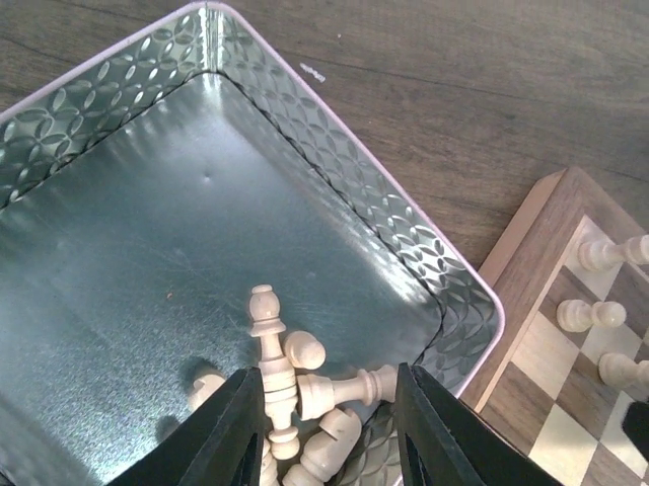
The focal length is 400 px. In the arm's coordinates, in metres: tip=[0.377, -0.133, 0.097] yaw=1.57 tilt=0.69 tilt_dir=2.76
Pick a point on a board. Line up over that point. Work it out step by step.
Board: pixel (537, 390)
Spot straight below the gripper: (282, 365)
Offset right in the picture ≈ 0.118 m
Offset up in the picture ≈ -0.016 m
Picture right, in the arm's axes = (cos(yaw), sin(yaw)) = (cos(1.57), sin(1.57)) = (0.001, 1.000)
Picture up, in the arm's axes = (-sin(yaw), cos(yaw)) = (-1.000, 0.001)
Move = offset right × picture right + offset up × picture up = 0.118 × (0.001, 1.000) + (-0.016) × (-1.000, 0.001) = (0.016, 0.118) m
Target = tip + move = (0.377, -0.133) + (0.016, 0.118) = (0.393, -0.015) m
Length of the move = √(0.016² + 0.118²) = 0.119 m
Lined up before the move (within 0.02 m)? 0.119 ≥ 0.02, so no
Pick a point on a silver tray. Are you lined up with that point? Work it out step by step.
Silver tray: pixel (224, 184)
Spot straight below the gripper: (282, 365)
Offset right in the picture ≈ -0.025 m
Offset up in the picture ≈ 0.079 m
Picture right, in the arm's axes = (cos(yaw), sin(yaw)) = (cos(1.57), sin(1.57)) = (0.001, 1.000)
Picture up, in the arm's axes = (-sin(yaw), cos(yaw)) = (-1.000, 0.001)
Move = offset right × picture right + offset up × picture up = -0.025 × (0.001, 1.000) + 0.079 × (-1.000, 0.001) = (-0.079, -0.025) m
Target = tip + move = (0.377, -0.133) + (-0.079, -0.025) = (0.298, -0.158) m
Length of the move = √((-0.079)² + (-0.025)²) = 0.083 m
Lined up (within 0.02 m)? 0.083 ≥ 0.02, so no
